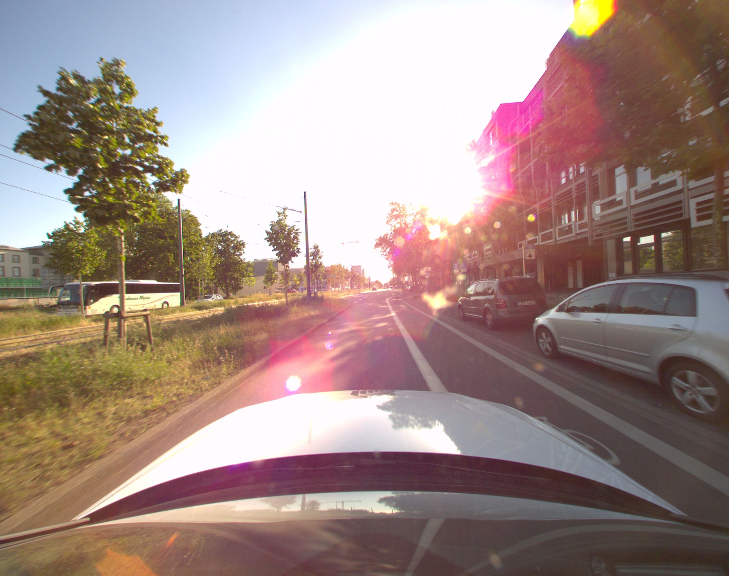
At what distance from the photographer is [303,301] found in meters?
25.6

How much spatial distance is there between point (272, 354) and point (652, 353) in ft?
20.4

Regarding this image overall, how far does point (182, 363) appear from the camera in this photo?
524cm

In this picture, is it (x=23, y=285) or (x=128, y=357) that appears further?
(x=23, y=285)

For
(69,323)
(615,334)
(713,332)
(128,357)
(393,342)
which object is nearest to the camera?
(713,332)

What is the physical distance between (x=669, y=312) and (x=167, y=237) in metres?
57.5

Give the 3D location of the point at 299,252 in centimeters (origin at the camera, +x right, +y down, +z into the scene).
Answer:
(-405, -191, 1566)

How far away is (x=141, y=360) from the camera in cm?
445

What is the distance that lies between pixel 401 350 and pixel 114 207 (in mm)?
6309

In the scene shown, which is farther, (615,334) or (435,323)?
(435,323)

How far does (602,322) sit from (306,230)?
22378mm

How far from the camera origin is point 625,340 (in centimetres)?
379

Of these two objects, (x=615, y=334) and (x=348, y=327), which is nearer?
(x=615, y=334)

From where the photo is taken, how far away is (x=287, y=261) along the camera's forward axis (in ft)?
53.7

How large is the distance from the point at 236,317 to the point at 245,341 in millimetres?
5752

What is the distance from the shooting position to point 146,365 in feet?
15.5

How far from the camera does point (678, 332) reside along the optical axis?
10.3ft

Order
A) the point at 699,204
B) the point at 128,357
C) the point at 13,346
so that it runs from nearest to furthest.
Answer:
the point at 128,357 → the point at 13,346 → the point at 699,204

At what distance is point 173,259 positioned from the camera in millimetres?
39887

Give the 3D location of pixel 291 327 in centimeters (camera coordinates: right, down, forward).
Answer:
(-293, 152, 1024)

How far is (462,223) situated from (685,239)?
380 inches

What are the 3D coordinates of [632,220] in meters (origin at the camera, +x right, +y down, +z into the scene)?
(12.82, -3.16, 13.28)

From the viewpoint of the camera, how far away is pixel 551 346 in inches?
216
